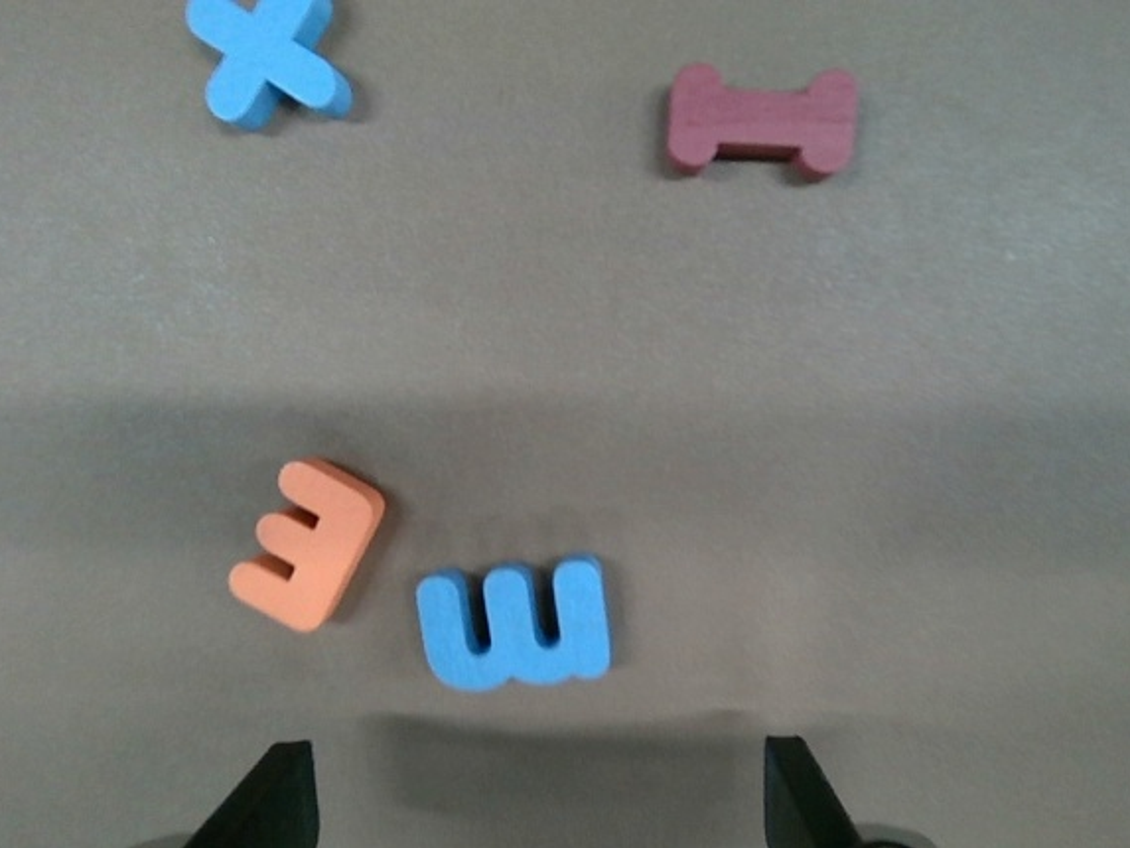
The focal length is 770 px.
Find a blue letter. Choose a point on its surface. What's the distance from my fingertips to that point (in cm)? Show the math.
Where the fingertips would meet: at (540, 754), depth ≈ 16.4 cm
Blue letter: at (511, 624), depth ≈ 14.9 cm
Ahead = object depth - fingertip depth = 14.9 - 16.4 = -1.5 cm
Right of the fingertips ≈ -0.4 cm
Down from the fingertips ≈ -3.1 cm
Straight-line distance = sqrt(ahead^2 + right^2 + down^2) = sqrt((-1.5)^2 + (-0.4)^2 + (-3.1)^2) = 3.5 cm
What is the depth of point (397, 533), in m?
0.156
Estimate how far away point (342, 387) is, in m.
0.152
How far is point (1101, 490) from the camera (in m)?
0.148
